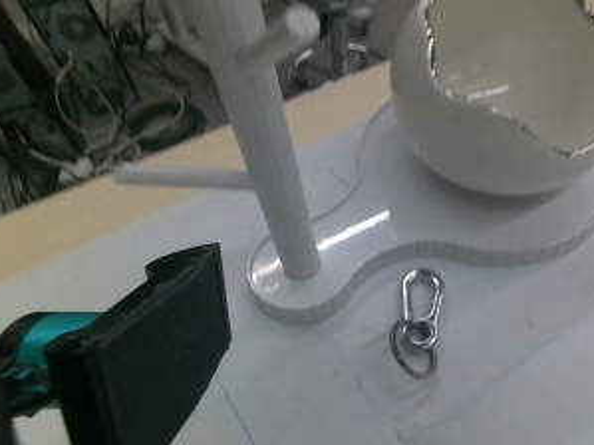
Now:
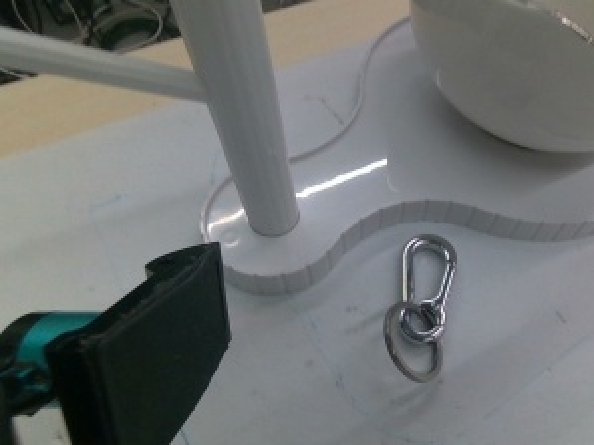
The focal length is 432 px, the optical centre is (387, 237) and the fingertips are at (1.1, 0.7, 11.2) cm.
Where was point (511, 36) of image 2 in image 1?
[460, 122]
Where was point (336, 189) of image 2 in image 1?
[348, 240]
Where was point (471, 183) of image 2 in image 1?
[451, 226]
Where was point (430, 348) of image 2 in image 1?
[427, 354]
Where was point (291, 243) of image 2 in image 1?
[315, 283]
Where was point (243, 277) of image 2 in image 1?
[281, 311]
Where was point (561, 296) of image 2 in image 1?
[529, 308]
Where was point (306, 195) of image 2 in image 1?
[326, 247]
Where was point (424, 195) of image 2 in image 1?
[414, 238]
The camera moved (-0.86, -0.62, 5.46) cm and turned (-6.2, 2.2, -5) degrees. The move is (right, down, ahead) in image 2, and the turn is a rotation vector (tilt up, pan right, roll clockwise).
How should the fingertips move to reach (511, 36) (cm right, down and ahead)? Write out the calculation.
In image 1: (460, 122)
Lens distortion: small
With the camera's turn undone = (460, 122) rotated by (6.2, -2.2, 5) degrees = (457, 78)
Disparity in x = 457 − 511 = -54 px
Pixels from centre = 457 − 387 = 70 px
Depth = (focal length × move right − pixels from centre × move ahead) ÷ disparity = (432 × (-0.86) − 70 × 5.46) ÷ (-54) = (-371.52 − 382.2) ÷ (-54) = -753.72 ÷ (-54) = 14.0 cm
Right of the camera = (x − centre x) × depth ÷ focal length = (511 − 387) × 14.0 ÷ 432 = 4.0 cm
Down from the camera = (y − centre y) × depth ÷ focal length = (36 − 237) × 14.0 ÷ 432 = -6.5 cm
From the fingertips = (right, down, depth) − fingertips = (4.0, -6.5, 14.0) − (1.1, 0.7, 11.2) = (2.9, -7.2, 2.8) cm
Would closing now pinch that exact spot? no
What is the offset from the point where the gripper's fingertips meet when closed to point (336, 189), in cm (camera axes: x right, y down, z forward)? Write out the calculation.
In image 1: (348, 240)
Lens distortion: small
With the camera's turn undone = (348, 240) rotated by (6.2, -2.2, 5) degrees = (333, 189)
Disparity in x = 333 − 336 = -3 px, too small to triangulate
Depth by eye ≈ 18.5 cm
Right of the camera = (x − centre x) × depth ÷ focal length = (336 − 387) × 18.5 ÷ 432 = -2.2 cm
Down from the camera = (y − centre y) × depth ÷ focal length = (189 − 237) × 18.5 ÷ 432 = -2.1 cm
From the fingertips = (right, down, depth) − fingertips = (-2.2, -2.1, 18.5) − (1.1, 0.7, 11.2) = (-3.3, -2.8, 7.3) cm
Would closing now pinch that exact spot? no
